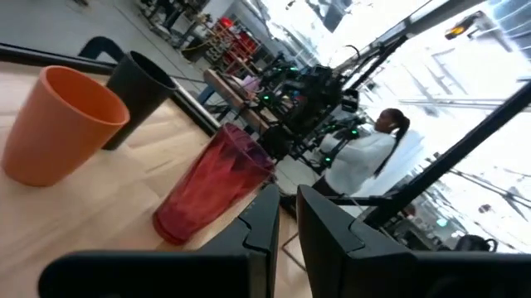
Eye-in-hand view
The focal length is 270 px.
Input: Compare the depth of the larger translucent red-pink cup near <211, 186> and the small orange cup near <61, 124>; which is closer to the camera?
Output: small orange cup
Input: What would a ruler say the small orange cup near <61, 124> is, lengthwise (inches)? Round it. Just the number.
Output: 5
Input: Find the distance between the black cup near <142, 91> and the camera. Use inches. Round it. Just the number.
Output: 14
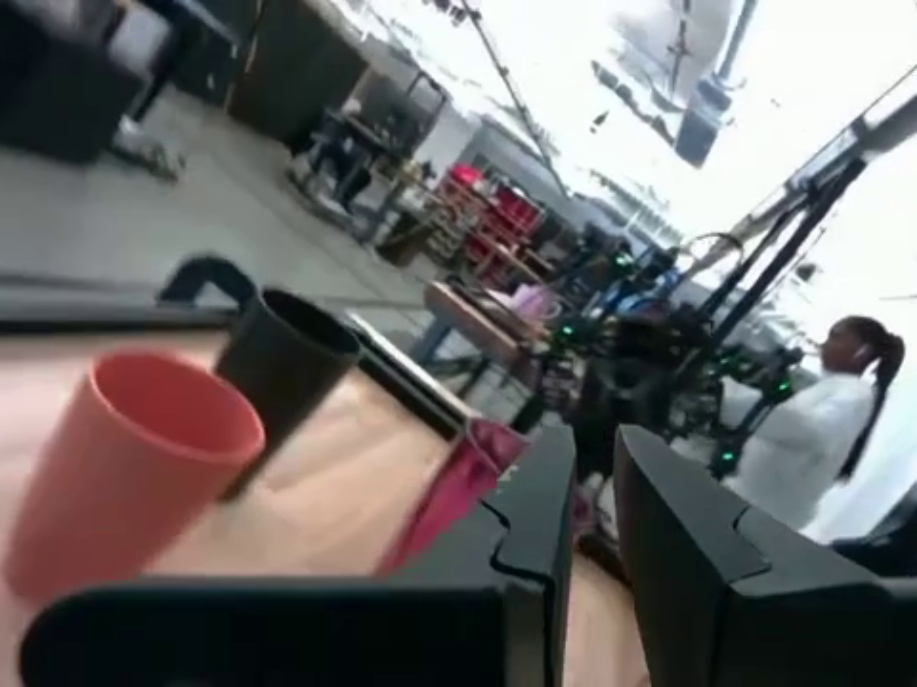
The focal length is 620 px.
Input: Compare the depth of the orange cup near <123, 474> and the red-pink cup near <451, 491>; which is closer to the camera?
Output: orange cup
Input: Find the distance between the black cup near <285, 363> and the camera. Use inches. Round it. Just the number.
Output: 15
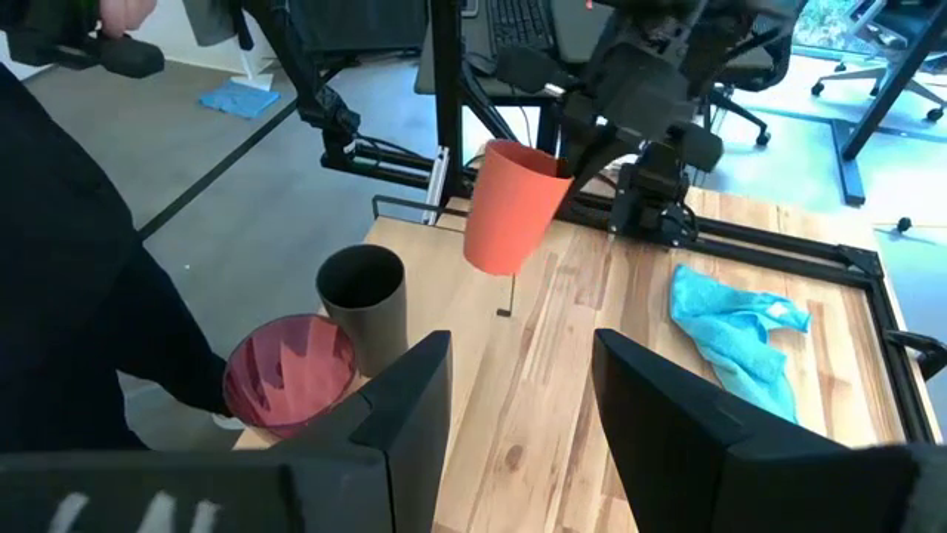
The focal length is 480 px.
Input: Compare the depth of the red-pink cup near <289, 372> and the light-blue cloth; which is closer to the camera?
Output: red-pink cup
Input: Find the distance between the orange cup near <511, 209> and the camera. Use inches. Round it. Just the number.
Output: 15
